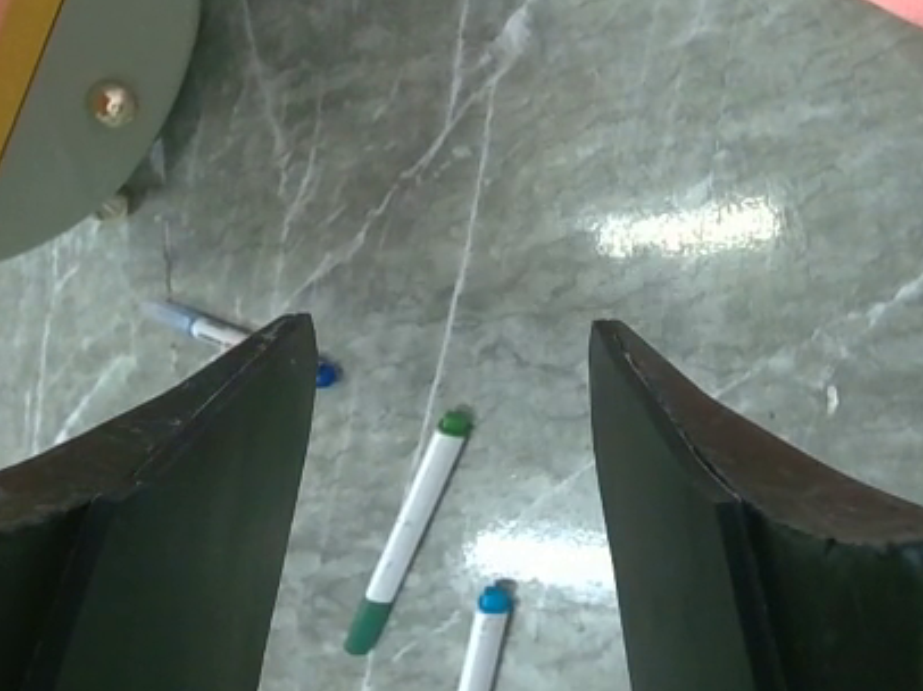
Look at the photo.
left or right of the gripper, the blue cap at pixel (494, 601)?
right
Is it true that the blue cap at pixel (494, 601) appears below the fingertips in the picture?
yes
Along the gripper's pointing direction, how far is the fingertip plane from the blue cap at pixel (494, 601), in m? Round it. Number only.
0.03
